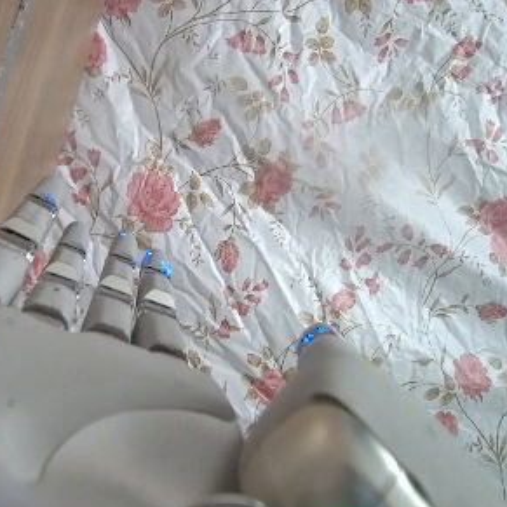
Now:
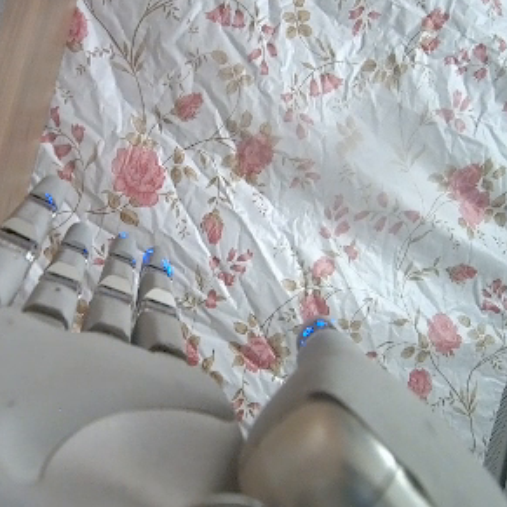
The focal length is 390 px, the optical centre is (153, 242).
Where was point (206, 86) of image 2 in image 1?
[225, 112]
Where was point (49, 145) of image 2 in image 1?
[65, 168]
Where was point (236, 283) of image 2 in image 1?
[250, 313]
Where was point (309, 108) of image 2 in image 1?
[330, 136]
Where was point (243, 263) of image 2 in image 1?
[258, 294]
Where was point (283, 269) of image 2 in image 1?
[300, 300]
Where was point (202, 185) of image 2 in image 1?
[218, 212]
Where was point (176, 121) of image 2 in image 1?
[193, 146]
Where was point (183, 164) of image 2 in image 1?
[199, 190]
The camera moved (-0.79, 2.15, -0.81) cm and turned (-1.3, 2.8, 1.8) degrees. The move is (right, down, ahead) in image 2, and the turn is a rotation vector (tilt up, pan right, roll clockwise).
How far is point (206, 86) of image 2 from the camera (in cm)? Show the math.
Same point in image 1: (225, 112)
Lens distortion: small, but non-square pixels can throw off triangulation
Depth ≈ 55.7 cm
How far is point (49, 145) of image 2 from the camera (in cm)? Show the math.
Same point in image 1: (65, 168)
Lens distortion: small, but non-square pixels can throw off triangulation
Depth ≈ 53.7 cm
